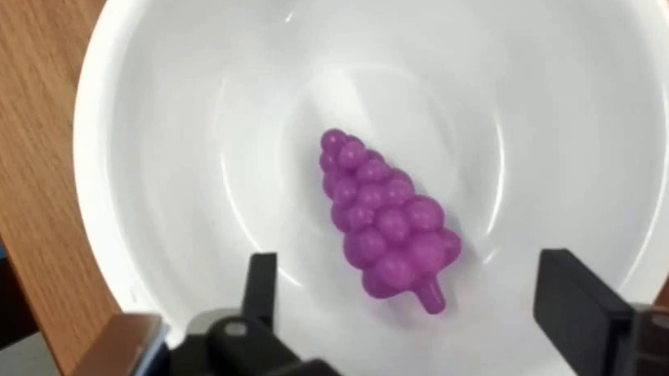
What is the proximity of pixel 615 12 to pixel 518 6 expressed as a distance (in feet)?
0.118

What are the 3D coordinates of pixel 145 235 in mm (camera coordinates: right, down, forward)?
(-70, 17, 218)

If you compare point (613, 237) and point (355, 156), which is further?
point (355, 156)

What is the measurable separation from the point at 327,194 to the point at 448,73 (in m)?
0.074

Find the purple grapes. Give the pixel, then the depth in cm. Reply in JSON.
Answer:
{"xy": [392, 221], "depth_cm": 23.7}

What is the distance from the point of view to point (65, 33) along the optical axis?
0.276 metres

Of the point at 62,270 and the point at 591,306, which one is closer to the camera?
the point at 591,306

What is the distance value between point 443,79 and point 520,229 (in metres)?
0.072

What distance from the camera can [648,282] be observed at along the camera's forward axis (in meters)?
0.197

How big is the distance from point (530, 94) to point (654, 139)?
0.055 meters

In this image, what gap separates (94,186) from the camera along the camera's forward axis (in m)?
0.205

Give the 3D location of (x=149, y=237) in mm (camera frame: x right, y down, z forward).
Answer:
(-69, 18, 219)

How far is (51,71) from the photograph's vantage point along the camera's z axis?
0.907 feet

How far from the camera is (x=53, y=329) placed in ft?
0.906

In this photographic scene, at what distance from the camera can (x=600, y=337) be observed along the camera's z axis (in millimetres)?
136

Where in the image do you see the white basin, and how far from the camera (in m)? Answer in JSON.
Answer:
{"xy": [115, 163], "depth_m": 0.208}

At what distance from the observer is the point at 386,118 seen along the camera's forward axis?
0.268 metres

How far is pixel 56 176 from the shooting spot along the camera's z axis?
0.277 meters
